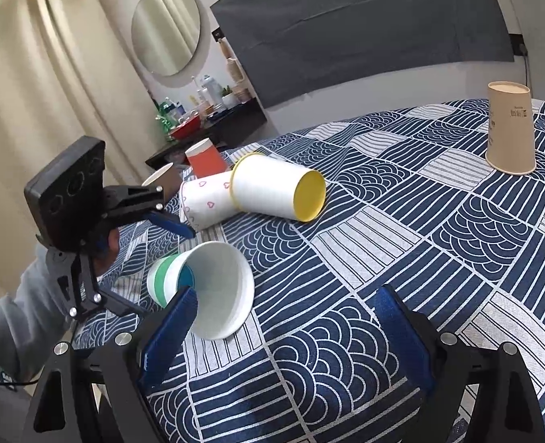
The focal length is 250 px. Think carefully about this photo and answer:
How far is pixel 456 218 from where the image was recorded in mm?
168

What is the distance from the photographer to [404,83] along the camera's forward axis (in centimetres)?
74.1

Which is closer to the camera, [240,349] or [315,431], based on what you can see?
[315,431]

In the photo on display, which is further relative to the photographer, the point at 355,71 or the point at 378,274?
the point at 355,71

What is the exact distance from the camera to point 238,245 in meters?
0.286

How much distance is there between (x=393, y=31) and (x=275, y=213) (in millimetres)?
878

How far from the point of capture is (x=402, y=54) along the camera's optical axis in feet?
2.180

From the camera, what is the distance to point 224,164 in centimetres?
47.0

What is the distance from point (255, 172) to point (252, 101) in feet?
3.209

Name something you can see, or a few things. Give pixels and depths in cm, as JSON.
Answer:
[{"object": "cup", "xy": [207, 283], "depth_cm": 20.7}]

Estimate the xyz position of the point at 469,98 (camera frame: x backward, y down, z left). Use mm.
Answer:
(-629, -470, -743)

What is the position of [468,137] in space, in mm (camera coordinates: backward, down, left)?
(-243, -115, -264)

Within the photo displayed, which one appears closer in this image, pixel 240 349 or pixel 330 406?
pixel 330 406

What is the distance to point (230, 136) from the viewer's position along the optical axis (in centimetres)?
99.2

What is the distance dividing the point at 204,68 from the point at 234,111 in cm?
37.3

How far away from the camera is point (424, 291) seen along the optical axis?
14.0 cm

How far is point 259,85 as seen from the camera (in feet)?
3.413

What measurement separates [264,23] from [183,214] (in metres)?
0.906
